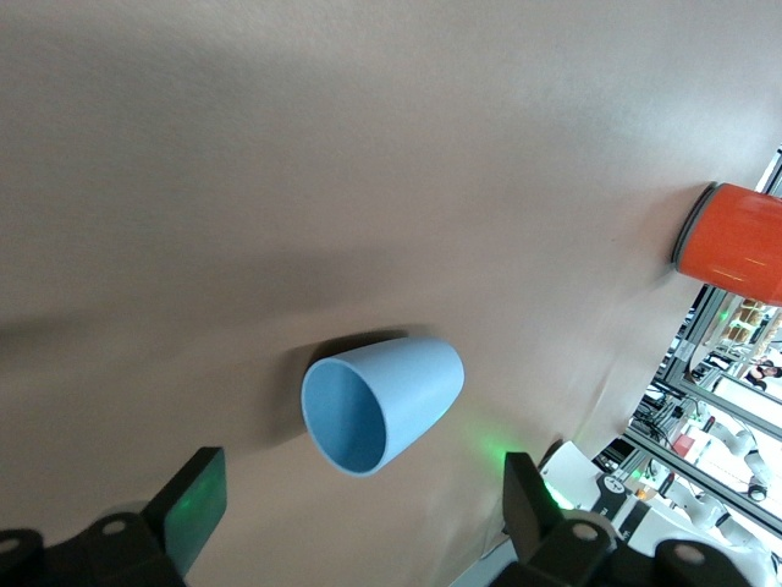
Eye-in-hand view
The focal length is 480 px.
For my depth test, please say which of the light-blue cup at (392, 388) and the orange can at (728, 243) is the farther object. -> The orange can
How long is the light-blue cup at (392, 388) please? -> About 11.6 cm
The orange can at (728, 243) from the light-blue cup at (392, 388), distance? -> About 79.9 cm
